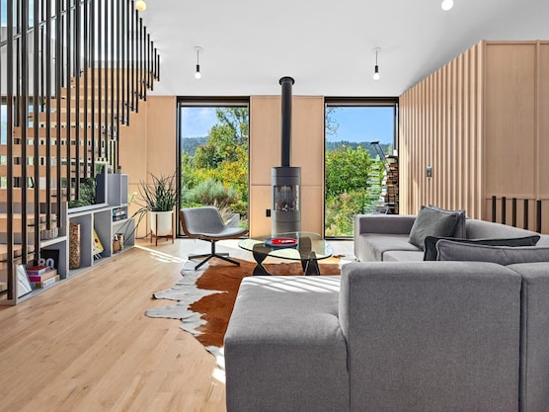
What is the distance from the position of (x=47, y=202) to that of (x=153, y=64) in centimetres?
311

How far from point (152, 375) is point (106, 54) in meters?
2.92

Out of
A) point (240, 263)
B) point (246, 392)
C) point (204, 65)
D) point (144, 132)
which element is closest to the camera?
point (246, 392)

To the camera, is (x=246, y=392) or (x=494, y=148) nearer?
(x=246, y=392)

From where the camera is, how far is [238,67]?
6.22 meters

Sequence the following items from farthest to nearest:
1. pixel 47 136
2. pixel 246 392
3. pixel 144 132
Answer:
pixel 144 132
pixel 47 136
pixel 246 392

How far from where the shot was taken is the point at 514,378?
175 centimetres

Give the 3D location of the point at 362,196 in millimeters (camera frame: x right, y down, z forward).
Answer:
(1577, -176, 7619)

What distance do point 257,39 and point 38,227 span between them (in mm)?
3828

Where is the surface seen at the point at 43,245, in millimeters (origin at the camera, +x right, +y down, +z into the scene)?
(-2048, 351, 3709)

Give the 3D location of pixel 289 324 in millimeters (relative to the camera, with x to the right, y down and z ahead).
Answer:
(65, 509, 1818)

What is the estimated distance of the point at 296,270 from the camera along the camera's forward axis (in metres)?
4.71

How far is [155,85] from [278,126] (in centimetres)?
214

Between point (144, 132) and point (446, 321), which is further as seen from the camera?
point (144, 132)

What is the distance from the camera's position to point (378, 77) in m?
5.87

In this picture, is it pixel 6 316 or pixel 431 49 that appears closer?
pixel 6 316

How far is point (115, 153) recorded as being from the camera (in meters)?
4.31

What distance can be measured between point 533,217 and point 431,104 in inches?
81.9

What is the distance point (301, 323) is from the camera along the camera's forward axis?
184cm

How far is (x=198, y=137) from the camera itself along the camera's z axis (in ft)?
24.8

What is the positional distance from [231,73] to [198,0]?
1749 mm

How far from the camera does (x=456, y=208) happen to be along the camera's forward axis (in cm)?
472

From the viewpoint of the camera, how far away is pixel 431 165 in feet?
18.5
